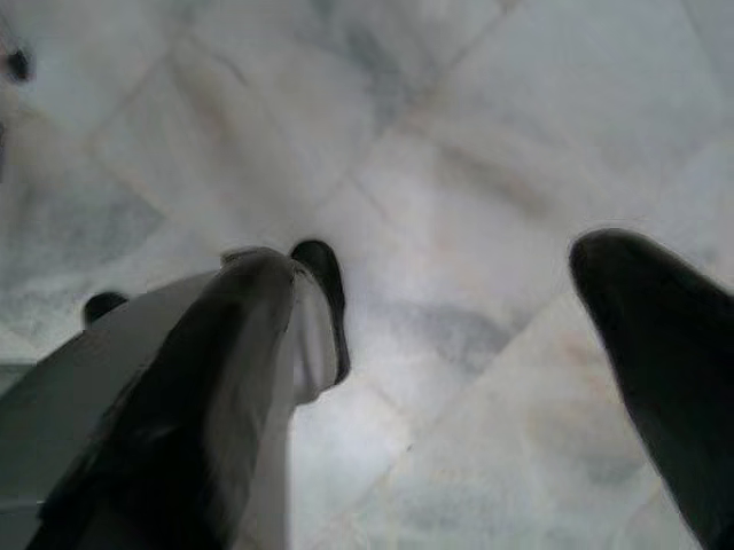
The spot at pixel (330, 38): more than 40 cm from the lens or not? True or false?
true
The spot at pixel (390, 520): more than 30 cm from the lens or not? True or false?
true
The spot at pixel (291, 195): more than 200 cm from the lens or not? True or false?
false
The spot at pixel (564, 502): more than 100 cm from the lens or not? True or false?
false
